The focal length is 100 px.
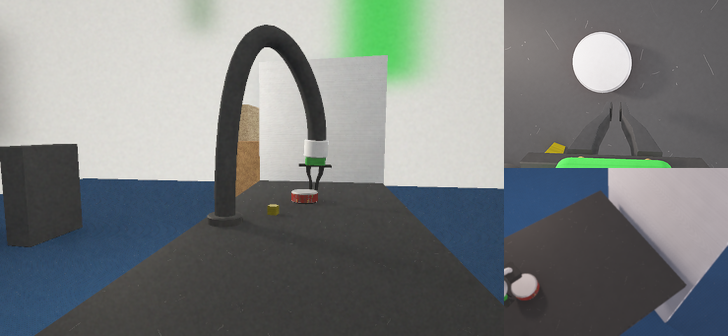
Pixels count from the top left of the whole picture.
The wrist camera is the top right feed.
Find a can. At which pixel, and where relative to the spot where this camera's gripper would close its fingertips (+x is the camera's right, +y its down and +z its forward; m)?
(602, 62), offset (-0.019, -0.061, 0.008)

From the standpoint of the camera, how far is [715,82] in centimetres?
16.1

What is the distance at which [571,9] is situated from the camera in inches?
6.17

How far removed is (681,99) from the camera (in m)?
0.17

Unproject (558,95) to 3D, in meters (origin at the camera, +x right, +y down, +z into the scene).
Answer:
(-0.109, 0.023, 0.181)

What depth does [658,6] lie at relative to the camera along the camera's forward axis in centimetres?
14.9

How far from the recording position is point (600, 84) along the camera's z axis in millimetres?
137

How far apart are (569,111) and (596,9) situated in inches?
7.28

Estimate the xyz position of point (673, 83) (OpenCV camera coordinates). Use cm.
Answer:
(9.9, -0.2, 16.5)

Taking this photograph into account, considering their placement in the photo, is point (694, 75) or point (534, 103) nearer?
point (694, 75)

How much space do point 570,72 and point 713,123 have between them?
27.2 centimetres

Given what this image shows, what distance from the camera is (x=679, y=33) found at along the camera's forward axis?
0.501 ft

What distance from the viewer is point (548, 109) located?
186mm

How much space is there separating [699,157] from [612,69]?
234 mm

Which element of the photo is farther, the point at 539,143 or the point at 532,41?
the point at 539,143

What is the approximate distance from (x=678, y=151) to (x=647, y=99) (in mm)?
122

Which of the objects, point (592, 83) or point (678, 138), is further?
point (678, 138)

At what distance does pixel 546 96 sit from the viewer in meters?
0.18
